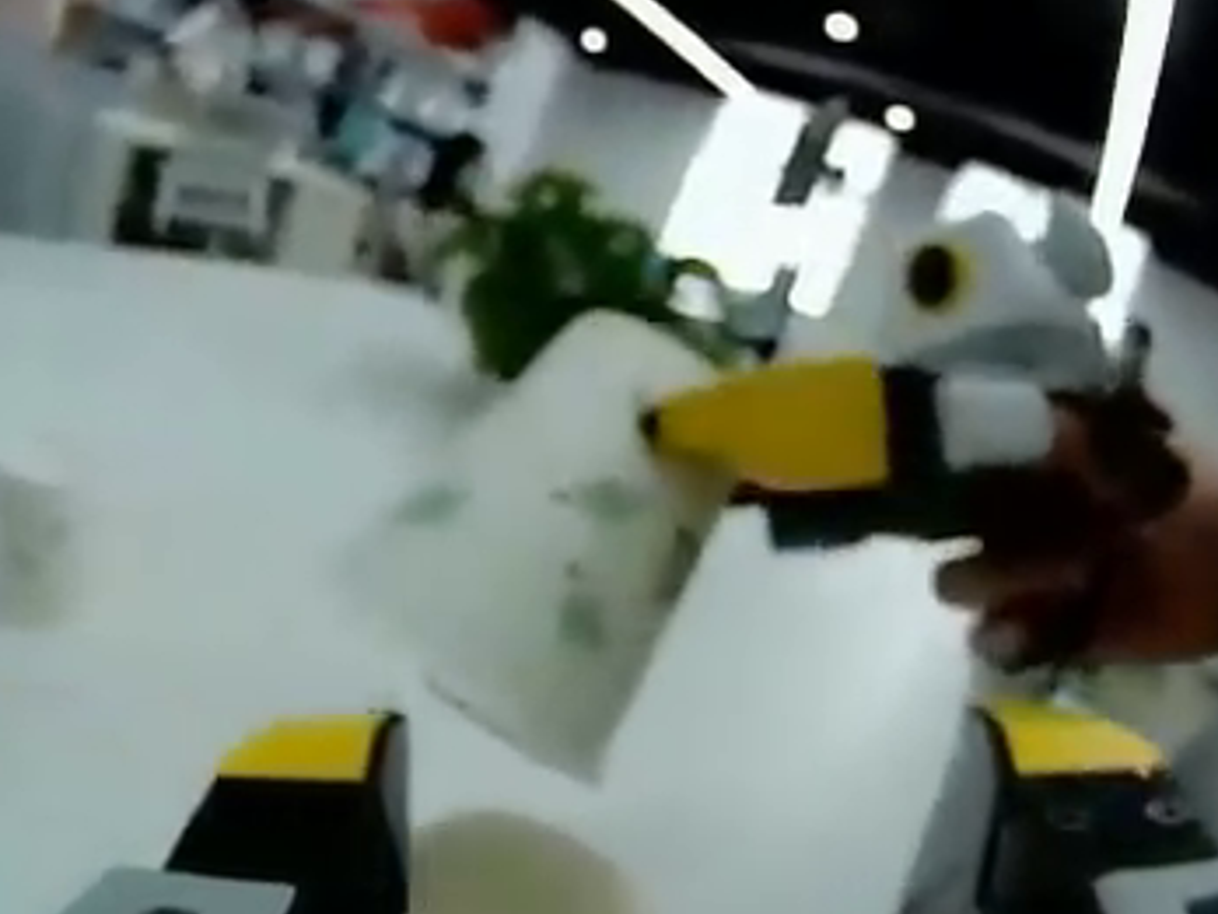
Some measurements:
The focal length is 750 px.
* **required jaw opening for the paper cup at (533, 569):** 52 millimetres
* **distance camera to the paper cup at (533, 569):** 127 millimetres
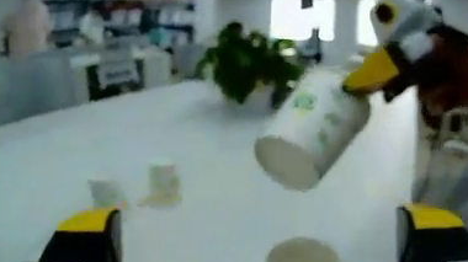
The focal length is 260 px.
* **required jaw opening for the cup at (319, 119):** 54 millimetres
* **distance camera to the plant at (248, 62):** 804 millimetres
